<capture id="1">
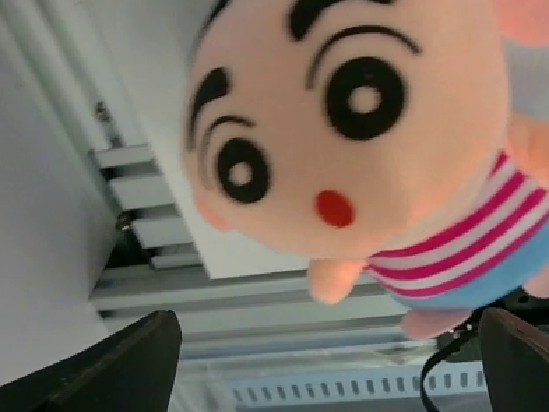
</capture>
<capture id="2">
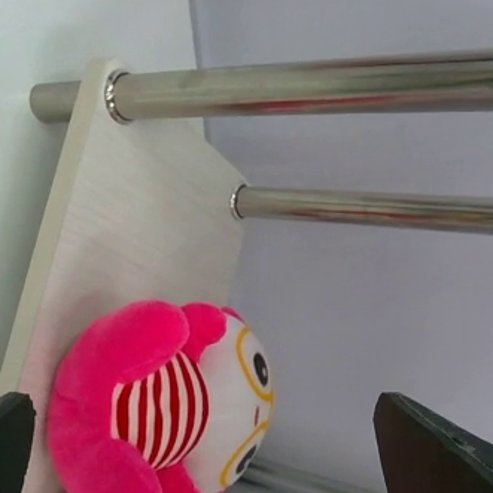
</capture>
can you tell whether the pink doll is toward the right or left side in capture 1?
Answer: right
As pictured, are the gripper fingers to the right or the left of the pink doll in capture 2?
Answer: right
